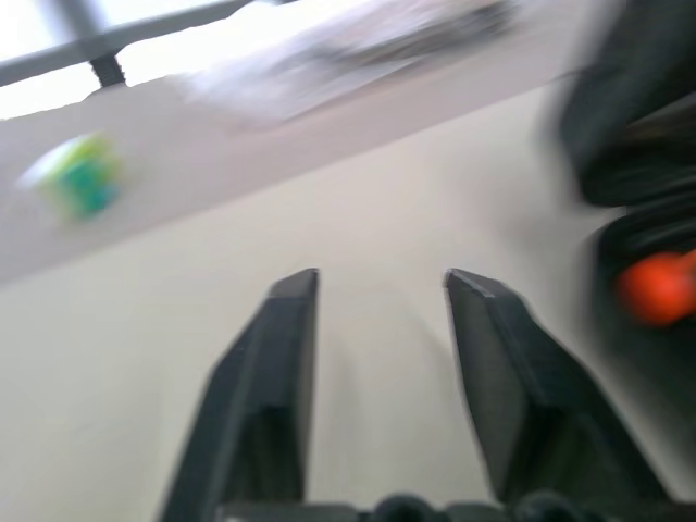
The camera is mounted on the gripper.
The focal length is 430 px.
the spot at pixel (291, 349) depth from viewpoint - 7.1cm
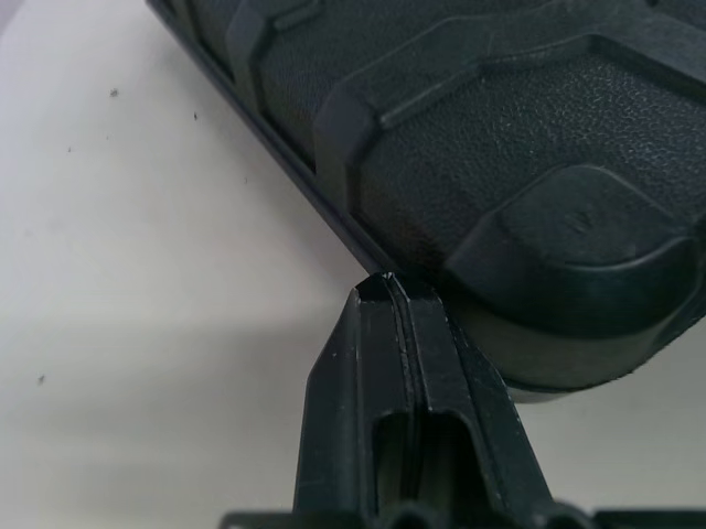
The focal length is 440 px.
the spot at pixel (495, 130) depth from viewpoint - 8.3cm
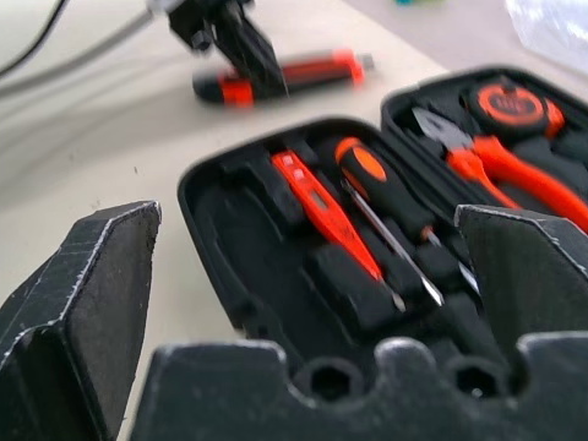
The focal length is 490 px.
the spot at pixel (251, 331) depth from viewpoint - 21.9cm
